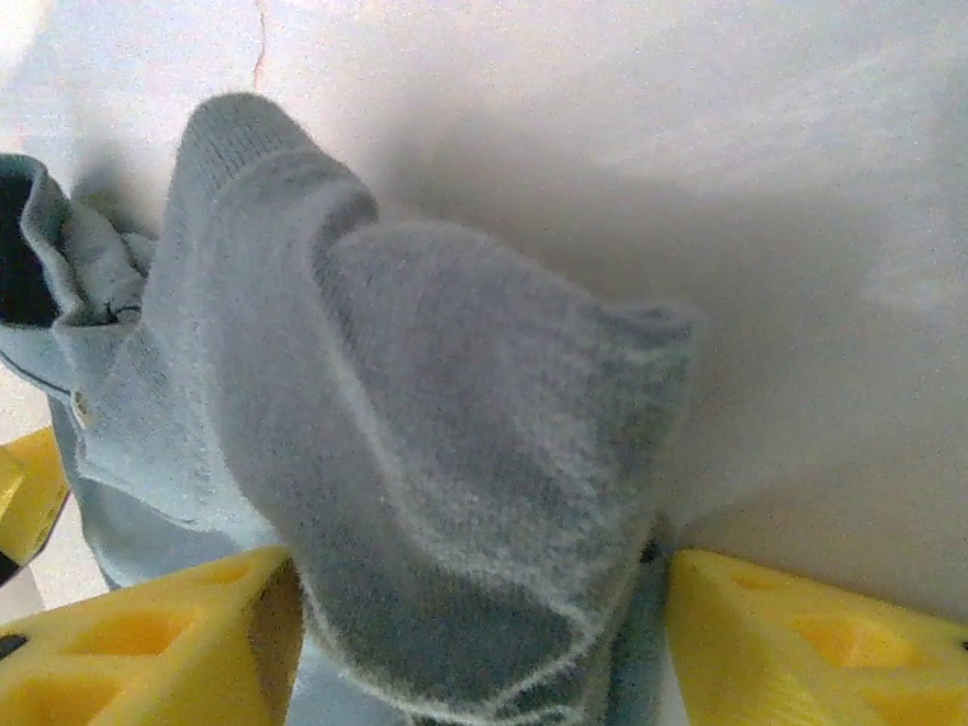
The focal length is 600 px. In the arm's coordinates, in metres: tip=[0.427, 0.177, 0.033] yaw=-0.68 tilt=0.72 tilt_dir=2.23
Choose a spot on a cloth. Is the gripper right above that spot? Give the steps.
Cloth: pixel (395, 401)
Spot straight below the gripper: (489, 575)
Offset right in the picture: about -0.001 m
Offset up in the picture: about 0.034 m
Picture right, in the arm's axes = (cos(yaw), sin(yaw)) = (cos(-0.68), sin(-0.68)) = (0.778, -0.629)
Picture up, in the arm's axes = (-sin(yaw), cos(yaw)) = (0.629, 0.778)
Move = offset right * picture right + offset up * picture up = -0.001 * (0.778, -0.629) + 0.034 * (0.629, 0.778) = (0.021, 0.027) m
Target = tip + move = (0.427, 0.177) + (0.021, 0.027) = (0.448, 0.204) m
Distance to move = sqrt(0.021^2 + 0.027^2) = 0.034 m
Lined up (within 0.02 m)? 0.034 >= 0.02, so no
